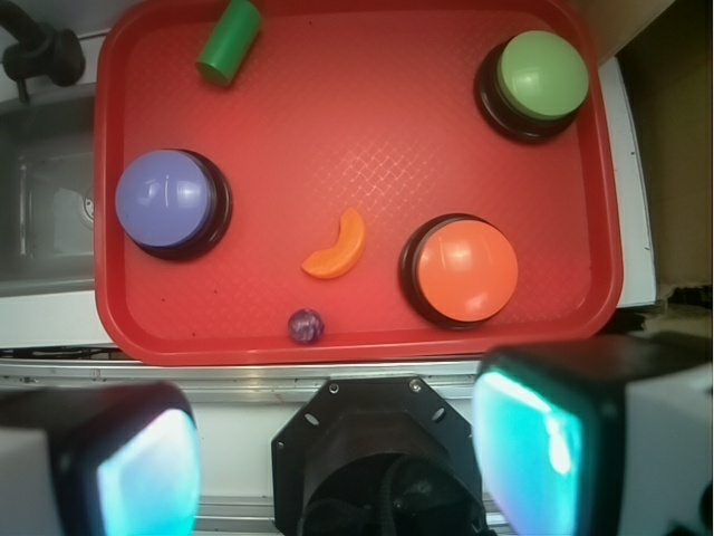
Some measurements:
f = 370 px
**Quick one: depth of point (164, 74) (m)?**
Approx. 0.299 m

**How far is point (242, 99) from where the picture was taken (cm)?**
Approx. 29.9 cm

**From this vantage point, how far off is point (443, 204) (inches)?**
Approx. 11.7 in

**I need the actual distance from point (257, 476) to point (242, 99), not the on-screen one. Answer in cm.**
Approx. 30.4 cm

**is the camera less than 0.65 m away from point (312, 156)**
Yes

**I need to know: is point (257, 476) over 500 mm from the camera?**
No

